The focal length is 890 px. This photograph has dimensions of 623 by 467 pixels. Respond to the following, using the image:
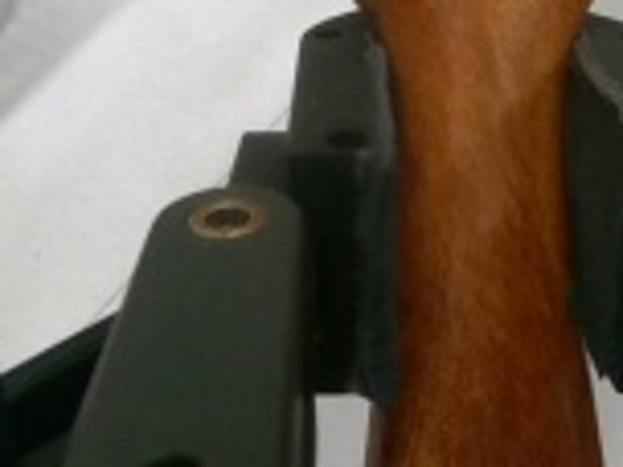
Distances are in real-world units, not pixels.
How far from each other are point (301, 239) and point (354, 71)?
0.024 metres

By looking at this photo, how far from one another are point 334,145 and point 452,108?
14 mm

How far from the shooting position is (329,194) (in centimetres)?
7.8

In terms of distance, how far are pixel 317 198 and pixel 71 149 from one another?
17.1cm

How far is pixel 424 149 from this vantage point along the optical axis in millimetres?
87

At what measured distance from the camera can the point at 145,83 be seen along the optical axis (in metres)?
0.248

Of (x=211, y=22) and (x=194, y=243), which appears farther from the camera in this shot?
(x=211, y=22)

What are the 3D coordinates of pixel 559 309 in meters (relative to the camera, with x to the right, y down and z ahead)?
(0.024, 0.007, 0.083)

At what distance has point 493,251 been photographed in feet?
0.276

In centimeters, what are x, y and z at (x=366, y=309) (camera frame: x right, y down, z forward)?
(0.5, 0.7, 8.0)

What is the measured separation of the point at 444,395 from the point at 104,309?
0.150 metres

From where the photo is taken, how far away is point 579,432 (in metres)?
0.080

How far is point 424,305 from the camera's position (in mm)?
84

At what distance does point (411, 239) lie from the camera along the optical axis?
0.086m

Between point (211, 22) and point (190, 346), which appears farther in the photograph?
point (211, 22)

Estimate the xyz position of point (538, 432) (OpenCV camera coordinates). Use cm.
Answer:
(2.0, 1.8, 7.9)

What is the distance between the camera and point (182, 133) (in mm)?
241

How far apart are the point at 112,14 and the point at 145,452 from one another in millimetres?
222

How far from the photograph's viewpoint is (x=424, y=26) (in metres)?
0.086
